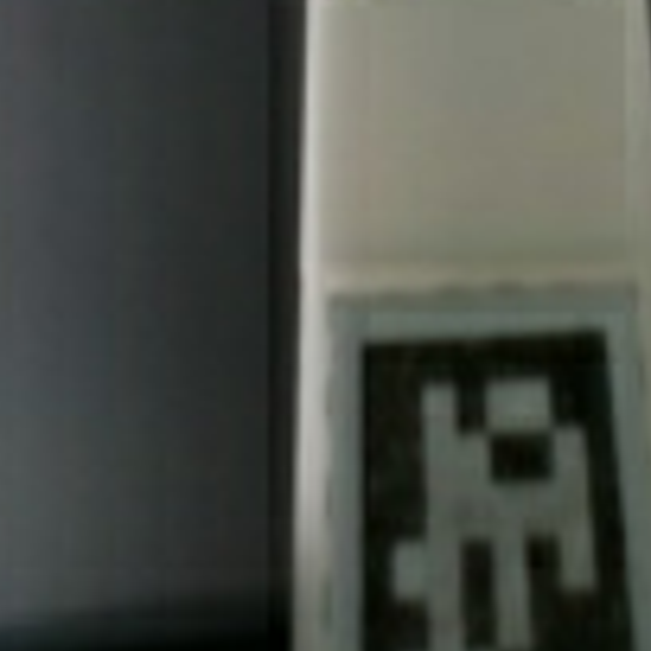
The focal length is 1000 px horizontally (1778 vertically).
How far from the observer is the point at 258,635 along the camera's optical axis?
454 millimetres

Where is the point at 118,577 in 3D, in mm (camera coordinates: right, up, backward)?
(-85, -58, -428)

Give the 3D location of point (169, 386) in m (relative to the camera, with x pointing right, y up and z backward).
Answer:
(-0.053, -0.012, -0.350)

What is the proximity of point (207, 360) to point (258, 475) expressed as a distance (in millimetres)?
50

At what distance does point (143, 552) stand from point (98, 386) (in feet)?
0.24

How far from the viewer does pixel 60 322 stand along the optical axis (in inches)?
13.08

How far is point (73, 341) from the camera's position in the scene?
33.8 cm

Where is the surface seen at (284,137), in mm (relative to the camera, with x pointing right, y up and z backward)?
(-11, 29, -282)

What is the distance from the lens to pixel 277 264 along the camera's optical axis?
1.024 feet

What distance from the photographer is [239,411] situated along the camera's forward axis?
0.36 metres

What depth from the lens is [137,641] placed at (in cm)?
46.1

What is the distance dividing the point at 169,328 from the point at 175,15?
8.5 cm

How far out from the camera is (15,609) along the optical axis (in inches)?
17.53

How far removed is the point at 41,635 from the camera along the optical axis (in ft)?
1.50

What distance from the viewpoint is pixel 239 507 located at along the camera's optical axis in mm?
395

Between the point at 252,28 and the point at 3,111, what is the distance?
0.07 metres
